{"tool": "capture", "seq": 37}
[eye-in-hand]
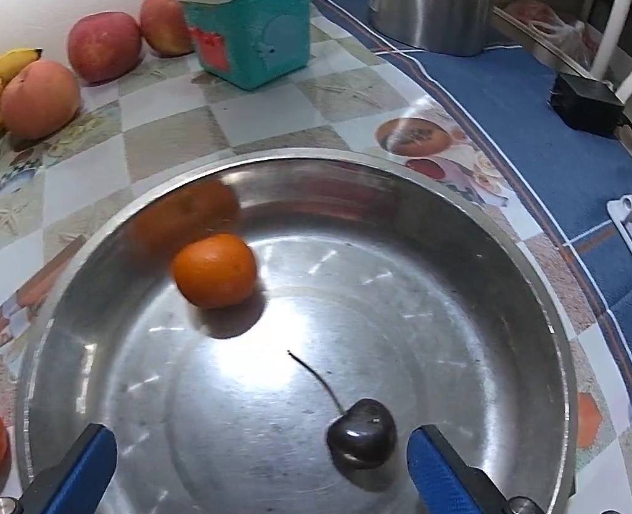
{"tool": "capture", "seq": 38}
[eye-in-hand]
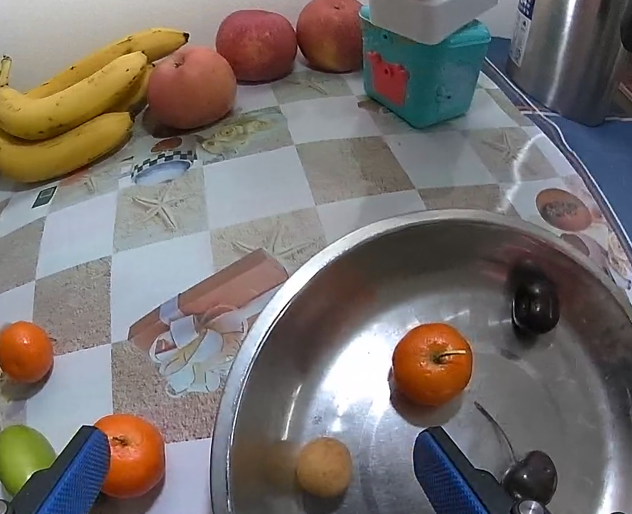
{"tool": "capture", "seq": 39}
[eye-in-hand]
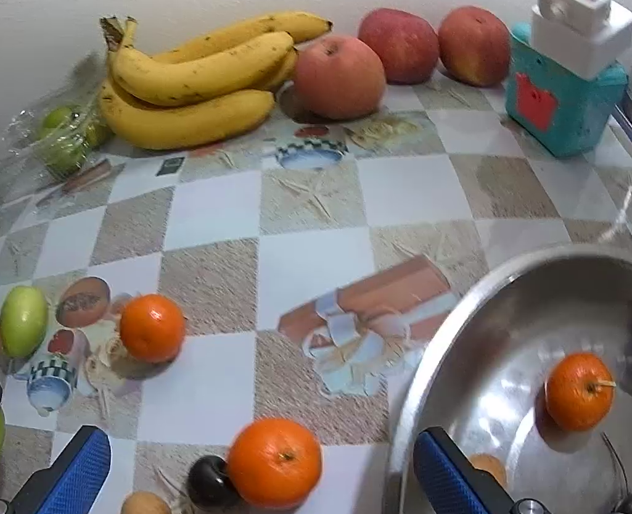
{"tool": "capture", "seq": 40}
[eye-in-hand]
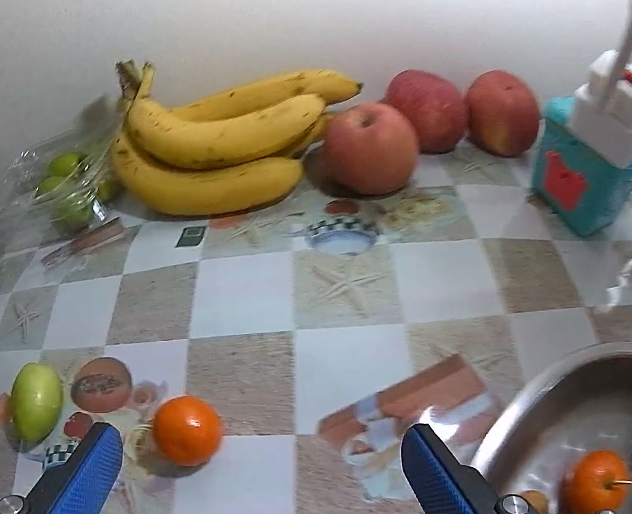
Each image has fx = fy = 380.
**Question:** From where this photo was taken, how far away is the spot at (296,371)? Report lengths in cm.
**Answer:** Approximately 20.5 cm

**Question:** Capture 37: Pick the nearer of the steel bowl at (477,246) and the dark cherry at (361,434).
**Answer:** The dark cherry

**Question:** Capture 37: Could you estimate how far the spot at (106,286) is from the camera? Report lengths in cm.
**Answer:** Approximately 15.7 cm

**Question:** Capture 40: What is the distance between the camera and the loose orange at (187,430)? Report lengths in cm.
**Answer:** Approximately 15.8 cm

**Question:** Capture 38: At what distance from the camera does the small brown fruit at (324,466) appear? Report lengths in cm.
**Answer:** Approximately 13.4 cm

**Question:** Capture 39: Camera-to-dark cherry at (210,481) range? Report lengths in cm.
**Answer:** Approximately 13.8 cm

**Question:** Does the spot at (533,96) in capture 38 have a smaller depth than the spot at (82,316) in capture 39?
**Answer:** No

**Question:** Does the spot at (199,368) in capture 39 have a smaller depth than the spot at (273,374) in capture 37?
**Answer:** No

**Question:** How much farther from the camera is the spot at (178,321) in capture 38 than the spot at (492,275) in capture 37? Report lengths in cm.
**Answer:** 3.2 cm

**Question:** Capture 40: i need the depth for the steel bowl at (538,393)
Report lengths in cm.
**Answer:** Approximately 15.2 cm

